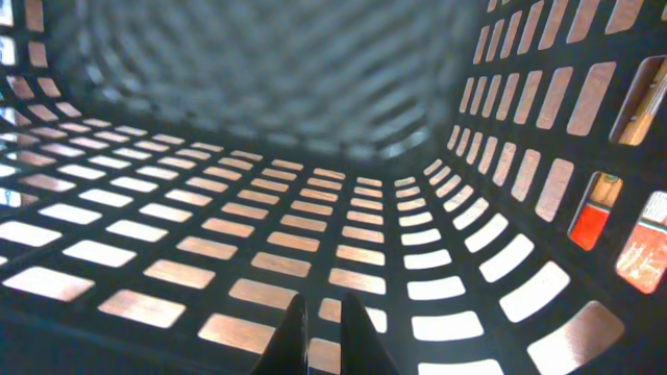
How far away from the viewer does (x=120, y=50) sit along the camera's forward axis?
308mm

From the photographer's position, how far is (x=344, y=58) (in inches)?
11.16

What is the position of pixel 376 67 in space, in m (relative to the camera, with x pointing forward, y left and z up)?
(0.282, -0.039, 0.100)

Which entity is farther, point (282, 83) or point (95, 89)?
point (95, 89)

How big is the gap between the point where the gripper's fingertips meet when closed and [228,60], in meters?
0.264

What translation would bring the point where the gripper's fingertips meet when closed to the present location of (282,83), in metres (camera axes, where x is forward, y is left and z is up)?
(0.201, 0.041, 0.125)

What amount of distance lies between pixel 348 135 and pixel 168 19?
18.9 centimetres

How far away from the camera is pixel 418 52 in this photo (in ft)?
0.901

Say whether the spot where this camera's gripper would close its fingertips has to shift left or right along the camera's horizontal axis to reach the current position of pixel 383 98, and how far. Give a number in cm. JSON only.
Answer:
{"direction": "right", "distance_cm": 4.5}

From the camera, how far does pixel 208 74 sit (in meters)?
0.302

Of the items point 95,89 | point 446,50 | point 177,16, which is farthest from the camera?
point 95,89

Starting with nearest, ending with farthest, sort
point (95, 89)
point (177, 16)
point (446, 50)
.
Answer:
point (446, 50) → point (177, 16) → point (95, 89)

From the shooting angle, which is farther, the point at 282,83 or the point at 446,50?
the point at 282,83

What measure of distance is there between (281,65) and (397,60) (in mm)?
98

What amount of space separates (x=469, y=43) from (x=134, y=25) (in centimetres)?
28.8

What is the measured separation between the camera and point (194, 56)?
300mm

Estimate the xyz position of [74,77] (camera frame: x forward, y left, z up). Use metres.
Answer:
(0.311, 0.238, 0.101)

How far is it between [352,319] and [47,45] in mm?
368

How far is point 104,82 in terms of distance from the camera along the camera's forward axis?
1.041ft

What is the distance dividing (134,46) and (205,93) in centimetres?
7.7

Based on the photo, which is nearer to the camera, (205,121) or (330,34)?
(330,34)

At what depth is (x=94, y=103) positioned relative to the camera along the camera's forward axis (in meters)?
0.317

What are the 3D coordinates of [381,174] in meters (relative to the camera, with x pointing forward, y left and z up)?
(0.308, -0.047, 0.011)

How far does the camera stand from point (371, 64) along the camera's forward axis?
0.282 meters

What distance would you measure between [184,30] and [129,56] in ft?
0.199

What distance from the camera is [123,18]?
300 mm
